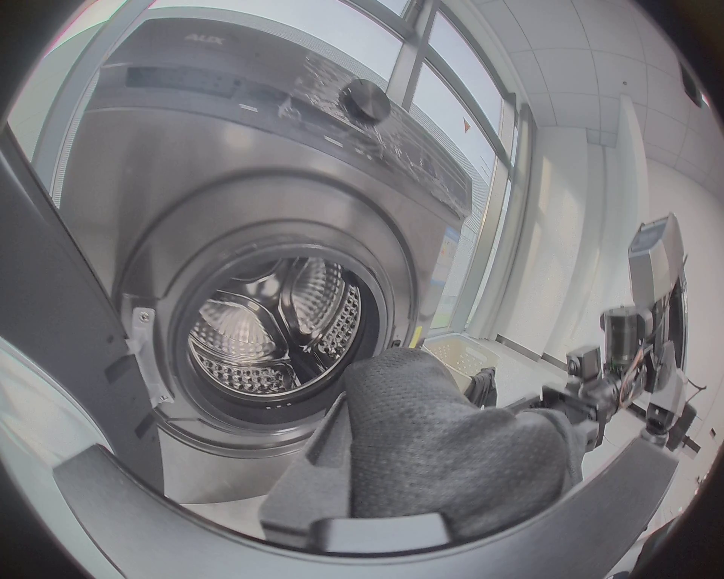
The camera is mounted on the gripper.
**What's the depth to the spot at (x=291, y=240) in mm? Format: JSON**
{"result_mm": 200}

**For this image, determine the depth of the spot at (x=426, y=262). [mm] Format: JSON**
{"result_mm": 336}

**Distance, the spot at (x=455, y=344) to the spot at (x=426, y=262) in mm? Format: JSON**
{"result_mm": 746}

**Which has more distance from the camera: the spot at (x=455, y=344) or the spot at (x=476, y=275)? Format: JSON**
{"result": "spot at (x=476, y=275)"}

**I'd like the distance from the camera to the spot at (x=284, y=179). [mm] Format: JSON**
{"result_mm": 172}

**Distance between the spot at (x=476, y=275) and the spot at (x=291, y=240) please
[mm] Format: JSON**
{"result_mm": 2053}

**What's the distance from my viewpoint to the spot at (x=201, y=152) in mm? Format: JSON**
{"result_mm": 117}

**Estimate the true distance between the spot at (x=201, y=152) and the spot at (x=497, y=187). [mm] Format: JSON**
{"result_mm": 2341}

